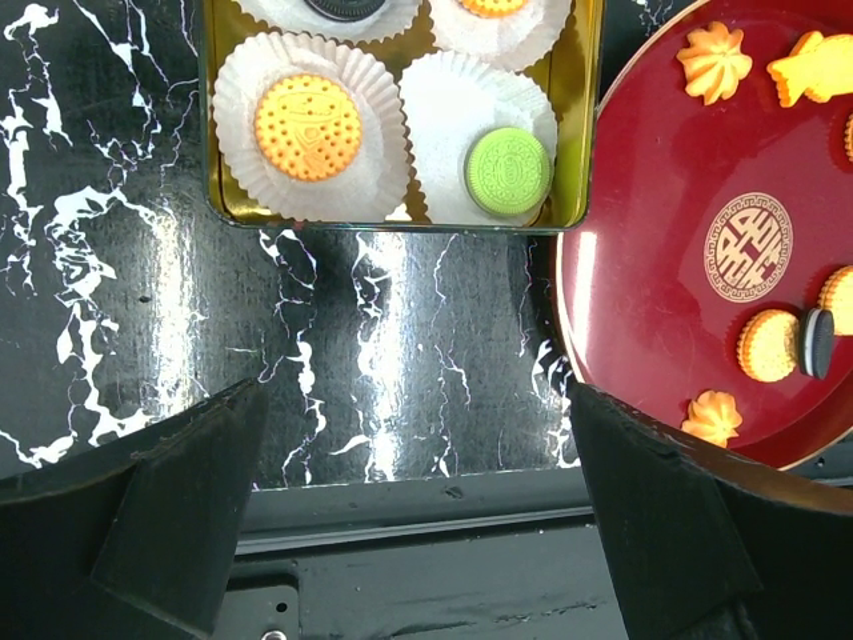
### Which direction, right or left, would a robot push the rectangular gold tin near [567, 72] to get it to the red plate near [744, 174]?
right

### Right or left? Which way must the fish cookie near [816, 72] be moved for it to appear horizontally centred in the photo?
left

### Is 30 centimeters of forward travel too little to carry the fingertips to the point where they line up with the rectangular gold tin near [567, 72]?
no

